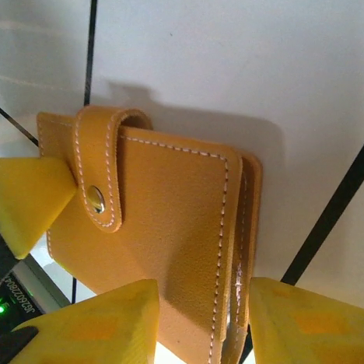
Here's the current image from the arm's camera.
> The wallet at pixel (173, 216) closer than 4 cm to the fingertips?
yep
